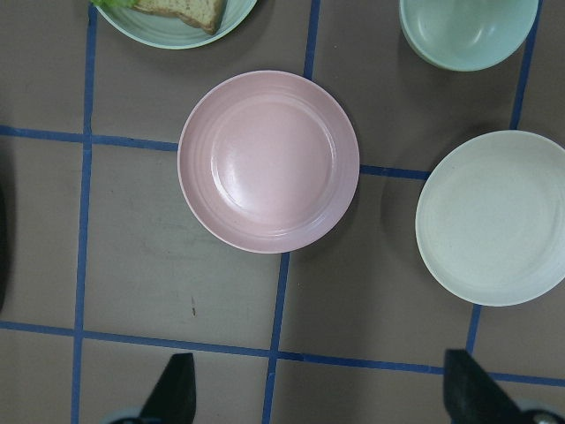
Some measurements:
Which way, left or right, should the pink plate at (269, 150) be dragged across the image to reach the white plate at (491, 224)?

right

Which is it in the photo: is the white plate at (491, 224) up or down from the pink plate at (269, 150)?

down

